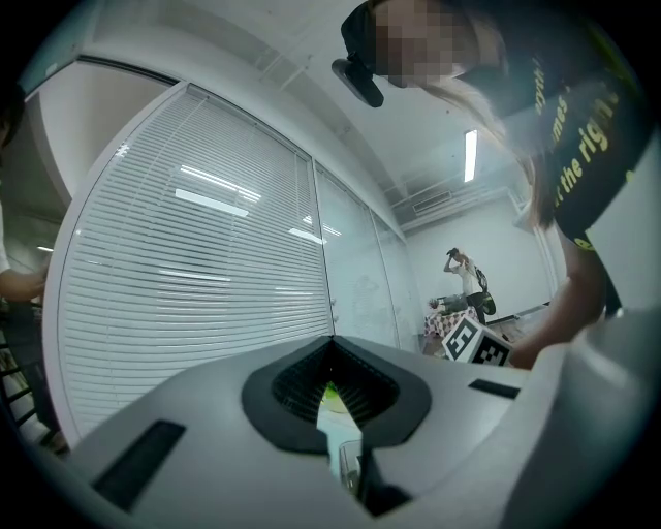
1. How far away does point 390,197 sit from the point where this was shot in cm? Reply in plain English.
I'd estimate 351 centimetres.
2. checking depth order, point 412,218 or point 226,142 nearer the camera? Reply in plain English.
Point 226,142 is closer.
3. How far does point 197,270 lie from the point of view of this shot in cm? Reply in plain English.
About 44 centimetres.
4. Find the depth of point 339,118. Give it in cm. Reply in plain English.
Looks like 177 centimetres.
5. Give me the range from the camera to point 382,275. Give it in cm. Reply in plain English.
Depth: 170 centimetres.
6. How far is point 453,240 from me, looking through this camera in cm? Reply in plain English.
Around 320 centimetres.
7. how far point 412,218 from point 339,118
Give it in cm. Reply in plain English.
It comes to 294 centimetres.
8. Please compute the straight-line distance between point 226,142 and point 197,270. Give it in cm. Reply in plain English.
~70 centimetres
